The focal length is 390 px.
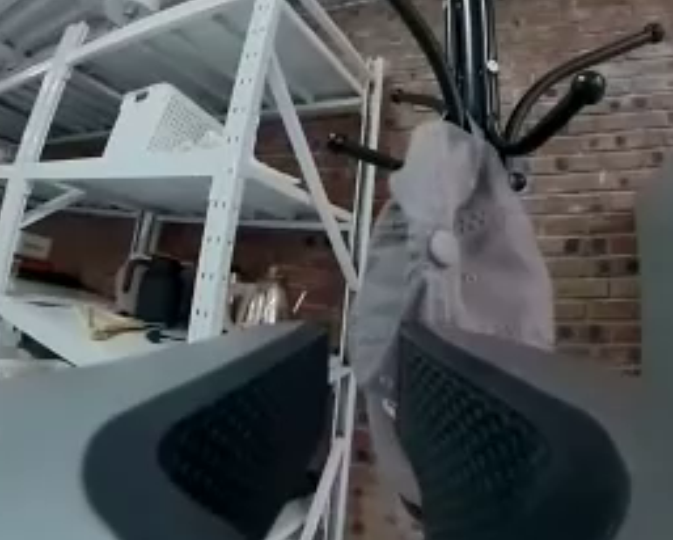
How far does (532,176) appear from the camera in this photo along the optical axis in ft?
3.416

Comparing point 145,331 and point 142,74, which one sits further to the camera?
point 142,74

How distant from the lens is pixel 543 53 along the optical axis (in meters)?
1.025

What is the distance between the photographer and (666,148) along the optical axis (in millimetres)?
865

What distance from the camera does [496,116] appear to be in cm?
30.5

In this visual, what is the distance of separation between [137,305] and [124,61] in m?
0.800

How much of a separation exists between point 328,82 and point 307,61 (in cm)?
13.9

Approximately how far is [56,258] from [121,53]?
1.380m

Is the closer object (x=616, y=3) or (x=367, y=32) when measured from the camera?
(x=616, y=3)

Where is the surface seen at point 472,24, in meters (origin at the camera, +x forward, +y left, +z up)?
(0.311, -0.132, 0.226)

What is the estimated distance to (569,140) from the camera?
0.994m

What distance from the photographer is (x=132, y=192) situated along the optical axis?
107.4 centimetres

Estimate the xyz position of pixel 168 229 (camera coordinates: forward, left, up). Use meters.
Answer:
(1.607, 0.696, 0.141)

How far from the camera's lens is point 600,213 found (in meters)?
0.956

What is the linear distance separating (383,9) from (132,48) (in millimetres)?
960

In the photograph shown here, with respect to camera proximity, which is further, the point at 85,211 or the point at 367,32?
the point at 85,211

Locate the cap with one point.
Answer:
(433, 171)

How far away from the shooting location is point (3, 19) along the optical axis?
2475 millimetres
